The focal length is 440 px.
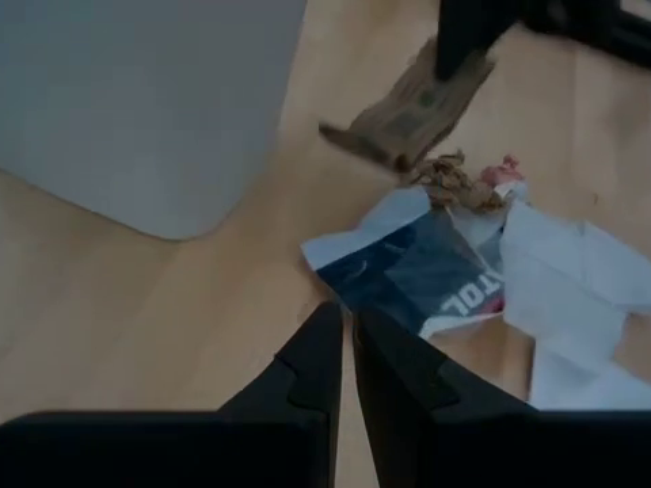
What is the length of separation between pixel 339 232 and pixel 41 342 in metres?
0.185

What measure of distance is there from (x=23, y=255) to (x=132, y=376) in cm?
9.8

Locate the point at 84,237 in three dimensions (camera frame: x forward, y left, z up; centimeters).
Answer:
(25.8, 14.5, 0.4)

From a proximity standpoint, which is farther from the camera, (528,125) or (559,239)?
(528,125)

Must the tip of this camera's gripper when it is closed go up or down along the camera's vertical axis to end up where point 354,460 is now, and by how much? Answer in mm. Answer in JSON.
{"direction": "down", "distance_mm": 91}

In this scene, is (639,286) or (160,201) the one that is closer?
(160,201)

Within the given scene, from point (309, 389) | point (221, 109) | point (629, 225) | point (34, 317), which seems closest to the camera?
point (309, 389)

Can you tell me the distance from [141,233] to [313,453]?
25.7 cm

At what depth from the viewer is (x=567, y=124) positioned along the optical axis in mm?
427

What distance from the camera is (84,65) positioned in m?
0.166

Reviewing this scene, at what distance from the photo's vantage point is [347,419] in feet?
0.769

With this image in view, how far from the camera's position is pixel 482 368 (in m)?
0.267

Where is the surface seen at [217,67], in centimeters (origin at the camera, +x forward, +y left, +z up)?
(17.0, 4.2, 6.9)

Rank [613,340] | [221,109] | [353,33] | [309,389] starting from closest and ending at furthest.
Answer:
[309,389] → [221,109] → [613,340] → [353,33]

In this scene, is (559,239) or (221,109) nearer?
(221,109)

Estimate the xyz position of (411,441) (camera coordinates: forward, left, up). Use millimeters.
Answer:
(67, -13, -30)

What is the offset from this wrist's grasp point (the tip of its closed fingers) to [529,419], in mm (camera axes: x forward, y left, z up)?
(-71, -12, 5)

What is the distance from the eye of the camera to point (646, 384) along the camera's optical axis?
27.9cm

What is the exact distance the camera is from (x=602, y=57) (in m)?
0.514

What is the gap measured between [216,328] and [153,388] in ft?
0.146

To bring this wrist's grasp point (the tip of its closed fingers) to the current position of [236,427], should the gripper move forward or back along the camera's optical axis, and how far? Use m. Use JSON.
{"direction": "back", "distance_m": 0.075}

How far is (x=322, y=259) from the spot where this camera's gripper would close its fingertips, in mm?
172

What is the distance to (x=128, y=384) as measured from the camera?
22.0 centimetres

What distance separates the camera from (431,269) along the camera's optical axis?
0.290 metres

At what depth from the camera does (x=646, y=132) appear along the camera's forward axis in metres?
0.449

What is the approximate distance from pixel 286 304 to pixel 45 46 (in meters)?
0.172

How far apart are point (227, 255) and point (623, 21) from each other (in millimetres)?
559
